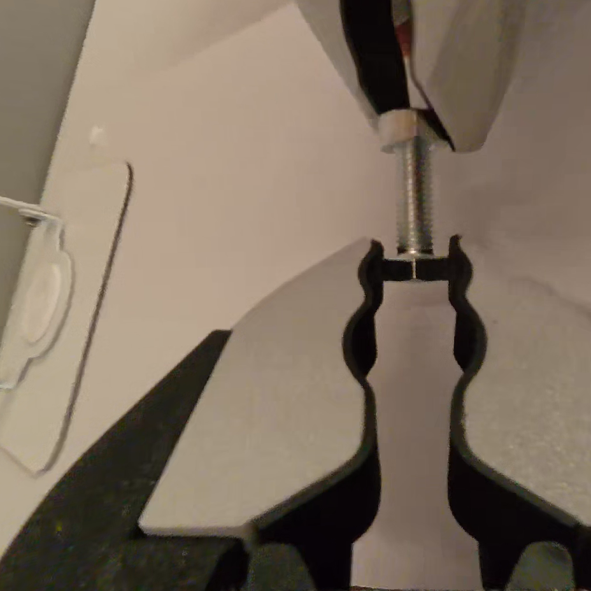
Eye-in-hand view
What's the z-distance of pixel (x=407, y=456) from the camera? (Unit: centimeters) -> 16.4 cm.
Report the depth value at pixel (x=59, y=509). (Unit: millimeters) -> 74 mm.
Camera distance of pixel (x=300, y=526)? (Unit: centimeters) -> 6.8 cm.
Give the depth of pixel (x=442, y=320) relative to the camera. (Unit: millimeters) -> 165 mm.
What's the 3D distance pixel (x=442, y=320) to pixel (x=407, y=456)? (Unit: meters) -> 0.046 m.
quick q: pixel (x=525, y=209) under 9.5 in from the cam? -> Yes.
